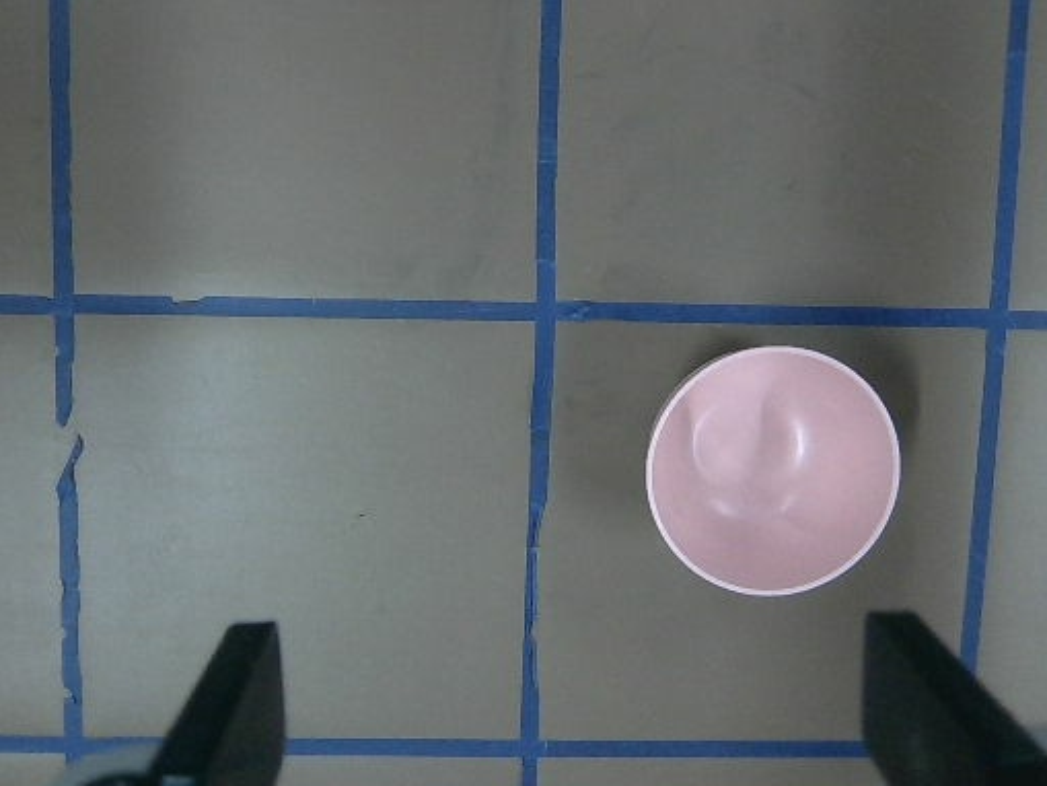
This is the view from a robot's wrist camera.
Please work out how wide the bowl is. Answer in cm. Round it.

12

